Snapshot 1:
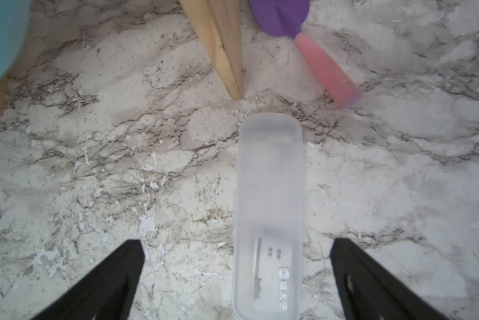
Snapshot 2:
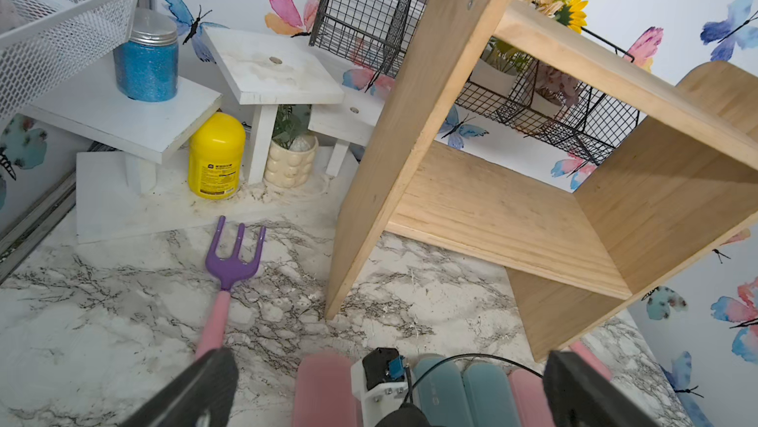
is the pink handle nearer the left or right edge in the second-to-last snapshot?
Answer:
Right.
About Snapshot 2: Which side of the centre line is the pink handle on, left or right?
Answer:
Left.
